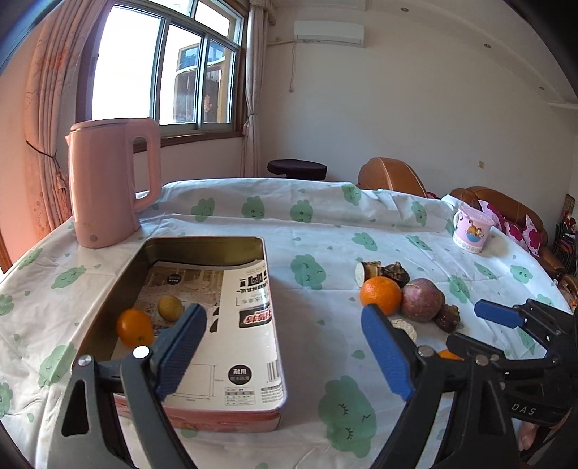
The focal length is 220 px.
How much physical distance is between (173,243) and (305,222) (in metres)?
0.254

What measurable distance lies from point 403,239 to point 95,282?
52.0cm

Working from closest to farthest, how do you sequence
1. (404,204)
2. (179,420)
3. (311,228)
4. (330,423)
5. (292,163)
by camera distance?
(179,420)
(330,423)
(311,228)
(404,204)
(292,163)

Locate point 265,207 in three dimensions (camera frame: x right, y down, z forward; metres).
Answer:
(-0.032, -0.075, 0.413)

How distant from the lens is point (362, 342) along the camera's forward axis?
0.186 meters

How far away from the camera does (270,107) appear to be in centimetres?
219.1

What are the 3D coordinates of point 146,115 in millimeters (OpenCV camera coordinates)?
(-865, -838, 1025)

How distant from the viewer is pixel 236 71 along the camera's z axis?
1.714 m

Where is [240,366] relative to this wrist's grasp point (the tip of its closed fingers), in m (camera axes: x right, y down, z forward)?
(-0.034, 0.062, 0.027)

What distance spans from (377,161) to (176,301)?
1.684 meters

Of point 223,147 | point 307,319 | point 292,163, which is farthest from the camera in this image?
point 292,163

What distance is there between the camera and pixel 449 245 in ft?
1.269

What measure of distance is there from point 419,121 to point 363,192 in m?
2.370

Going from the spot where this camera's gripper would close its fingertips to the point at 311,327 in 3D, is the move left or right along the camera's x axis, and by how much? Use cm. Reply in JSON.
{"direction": "right", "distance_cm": 2.8}

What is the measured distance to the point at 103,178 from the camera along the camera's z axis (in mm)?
253

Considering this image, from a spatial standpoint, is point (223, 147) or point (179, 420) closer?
point (179, 420)

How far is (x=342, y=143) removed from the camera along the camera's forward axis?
223.9cm

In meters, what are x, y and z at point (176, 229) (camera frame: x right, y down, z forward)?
(-0.183, -0.029, 0.348)

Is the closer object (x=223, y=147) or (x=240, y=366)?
(x=240, y=366)

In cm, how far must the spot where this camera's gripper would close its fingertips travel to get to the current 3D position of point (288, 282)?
13.1

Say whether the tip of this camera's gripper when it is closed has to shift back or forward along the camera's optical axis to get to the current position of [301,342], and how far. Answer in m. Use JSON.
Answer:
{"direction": "forward", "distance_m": 0.055}

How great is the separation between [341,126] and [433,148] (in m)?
1.138

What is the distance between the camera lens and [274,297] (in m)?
0.237

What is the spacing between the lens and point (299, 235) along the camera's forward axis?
368 millimetres

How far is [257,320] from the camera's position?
0.201m

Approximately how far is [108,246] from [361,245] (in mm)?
435

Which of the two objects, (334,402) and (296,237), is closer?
(334,402)
